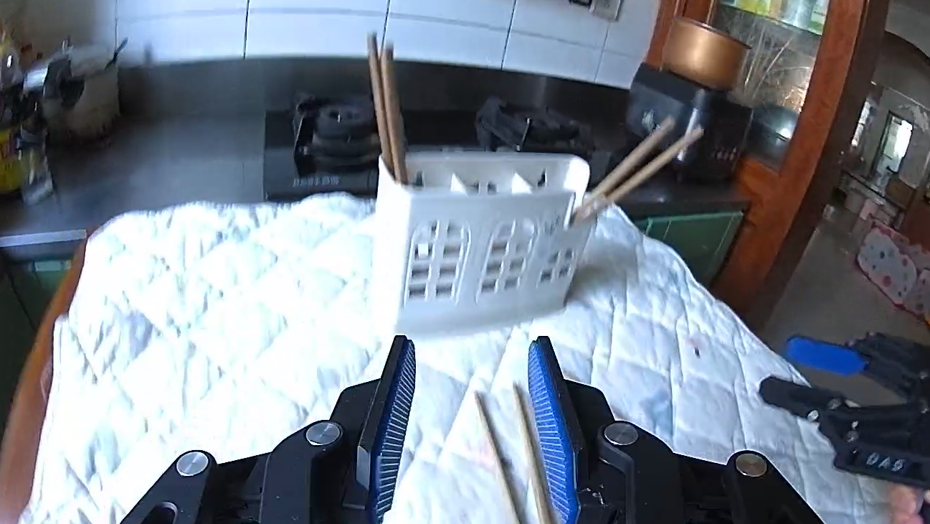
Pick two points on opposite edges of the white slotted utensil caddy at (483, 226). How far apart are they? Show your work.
True size: about 15.6 cm
Endpoints: (483, 152), (483, 329)
Size in the image = 329 - 152 = 177 px
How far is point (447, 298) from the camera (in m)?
0.361
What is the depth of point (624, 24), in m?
1.188
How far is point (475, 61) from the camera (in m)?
1.092
